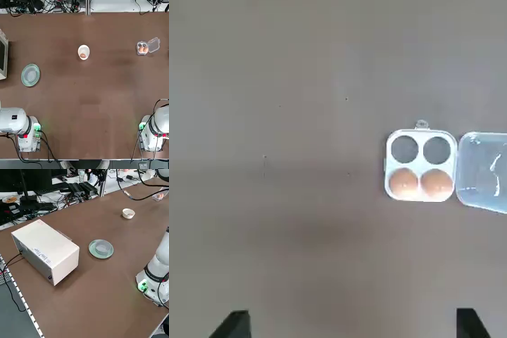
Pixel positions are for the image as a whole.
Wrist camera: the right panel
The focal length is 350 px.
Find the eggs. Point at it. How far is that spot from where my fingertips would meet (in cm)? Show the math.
Where the fingertips would meet: pixel (356, 311), depth ≈ 15.6 cm
Eggs: pixel (436, 183), depth ≈ 50.6 cm
Ahead = object depth - fingertip depth = 50.6 - 15.6 = 35.0 cm
Right of the fingertips ≈ 9.7 cm
Down from the fingertips ≈ -6.3 cm
Total distance = sqrt(ahead^2 + right^2 + down^2) = sqrt(35.0^2 + 9.7^2 + (-6.3)^2) = 36.9 cm
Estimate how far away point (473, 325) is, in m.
0.125
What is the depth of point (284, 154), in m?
0.553
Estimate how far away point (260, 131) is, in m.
0.549
